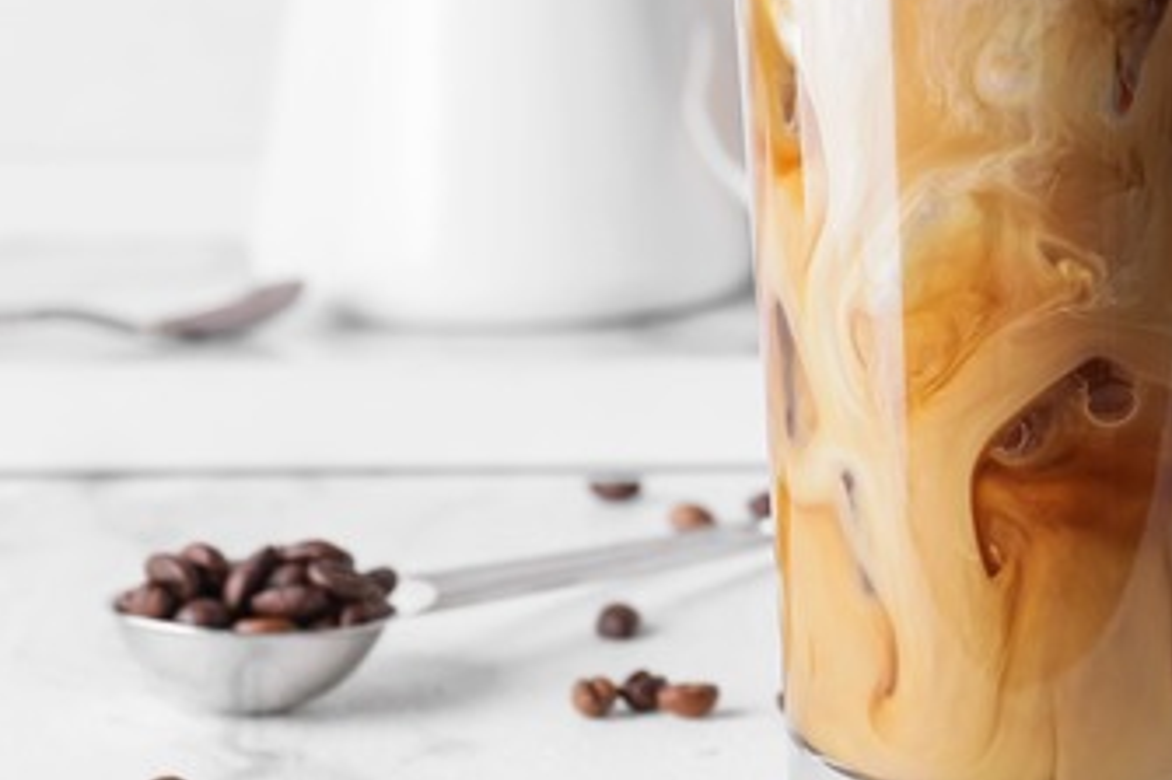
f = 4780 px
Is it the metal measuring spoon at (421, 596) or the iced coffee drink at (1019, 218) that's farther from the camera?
metal measuring spoon
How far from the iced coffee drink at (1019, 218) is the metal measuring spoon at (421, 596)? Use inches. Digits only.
5.7
